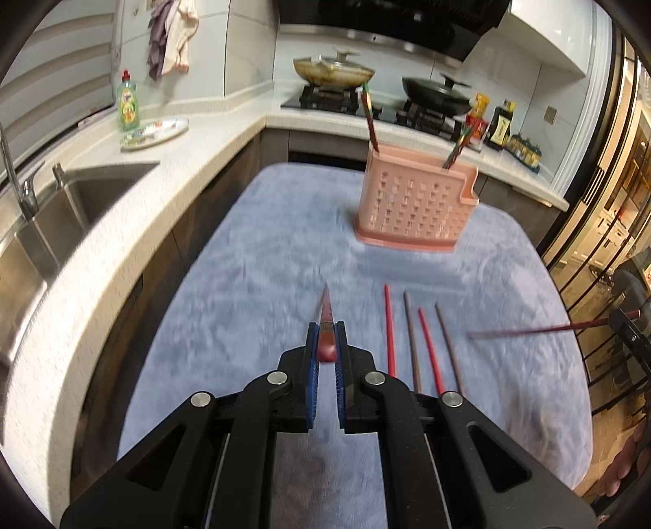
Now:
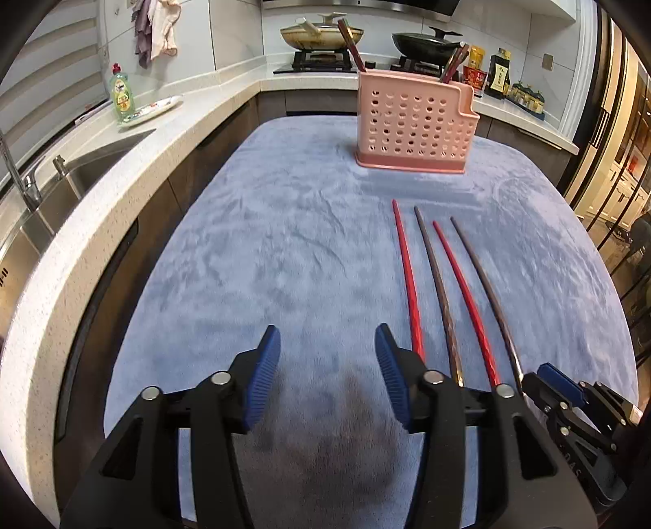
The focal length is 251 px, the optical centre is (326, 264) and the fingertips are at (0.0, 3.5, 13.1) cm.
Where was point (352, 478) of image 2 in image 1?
[336, 517]
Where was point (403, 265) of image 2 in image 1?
[387, 352]
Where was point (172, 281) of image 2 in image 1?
[180, 346]
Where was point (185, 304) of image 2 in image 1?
[195, 373]
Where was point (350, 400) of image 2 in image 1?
[337, 462]
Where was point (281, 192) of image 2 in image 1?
[282, 265]
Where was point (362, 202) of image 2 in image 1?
[357, 284]
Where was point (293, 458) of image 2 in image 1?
[291, 502]
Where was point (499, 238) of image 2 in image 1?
[476, 324]
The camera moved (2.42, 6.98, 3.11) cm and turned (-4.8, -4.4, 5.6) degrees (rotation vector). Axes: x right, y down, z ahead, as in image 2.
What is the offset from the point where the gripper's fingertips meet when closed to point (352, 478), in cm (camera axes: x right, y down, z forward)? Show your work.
Same point in image 1: (336, 517)
Lens distortion: too large to triangulate
Depth ≈ 12.3 cm
Right of the camera ≈ 1.8 cm
Down from the camera ≈ 14.6 cm
From the fingertips = (right, down, depth) - fingertips = (1.8, 14.6, 12.3) - (0.0, 3.5, 13.1) = (1.8, 11.1, -0.8) cm
Between the fingers? no
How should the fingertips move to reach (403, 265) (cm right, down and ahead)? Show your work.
Same point in image 1: (387, 352)
Lens distortion: too large to triangulate
Depth ≈ 23.6 cm
Right of the camera ≈ 7.5 cm
Down from the camera ≈ 0.1 cm
From the fingertips = (right, down, depth) - fingertips = (7.5, 0.1, 23.6) - (0.0, 3.5, 13.1) = (7.5, -3.4, 10.5) cm
Between the fingers? no
